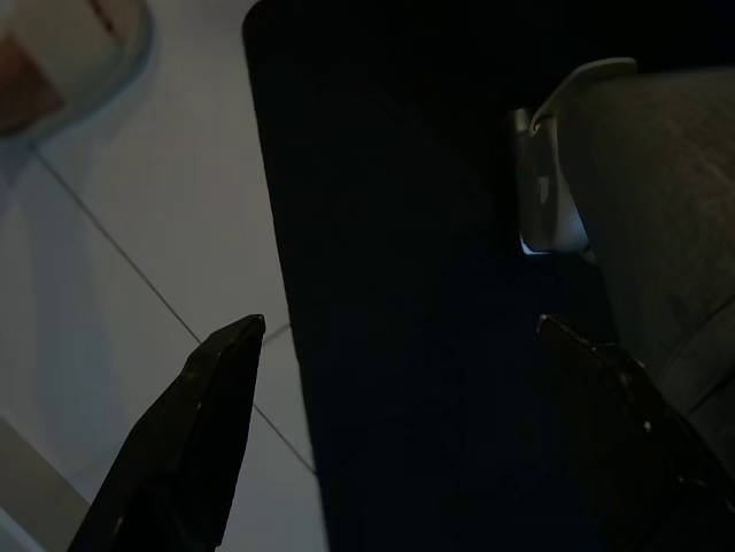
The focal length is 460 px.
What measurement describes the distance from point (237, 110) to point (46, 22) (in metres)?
0.193

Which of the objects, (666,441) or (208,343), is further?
(208,343)

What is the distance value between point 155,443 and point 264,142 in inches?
19.99

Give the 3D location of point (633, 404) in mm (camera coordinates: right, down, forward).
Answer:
(43, 20, 73)

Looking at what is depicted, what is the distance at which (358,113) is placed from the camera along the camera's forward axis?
0.533 metres

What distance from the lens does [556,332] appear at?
0.328 feet

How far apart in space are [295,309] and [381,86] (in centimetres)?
29.0

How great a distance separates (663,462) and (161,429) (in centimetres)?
7.5

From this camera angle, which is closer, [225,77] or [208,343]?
[208,343]

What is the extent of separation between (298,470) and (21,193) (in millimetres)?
496

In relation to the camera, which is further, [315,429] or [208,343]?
[315,429]

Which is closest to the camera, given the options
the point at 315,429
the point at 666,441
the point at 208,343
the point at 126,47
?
the point at 666,441

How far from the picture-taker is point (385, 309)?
1.935 ft

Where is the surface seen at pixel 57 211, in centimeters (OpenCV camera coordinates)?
(-37.0, -7.9, 53.8)

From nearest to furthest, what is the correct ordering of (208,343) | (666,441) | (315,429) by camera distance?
1. (666,441)
2. (208,343)
3. (315,429)

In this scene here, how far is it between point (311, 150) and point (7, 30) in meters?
0.313

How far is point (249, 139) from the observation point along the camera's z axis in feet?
1.740

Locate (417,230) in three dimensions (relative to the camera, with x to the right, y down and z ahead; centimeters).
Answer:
(6.1, -5.8, 56.9)

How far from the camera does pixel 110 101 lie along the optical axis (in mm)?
511

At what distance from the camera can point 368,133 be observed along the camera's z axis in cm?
54.0

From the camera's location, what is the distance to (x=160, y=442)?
68 mm

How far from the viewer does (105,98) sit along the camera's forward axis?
50.5 cm

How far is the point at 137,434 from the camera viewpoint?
0.071 meters
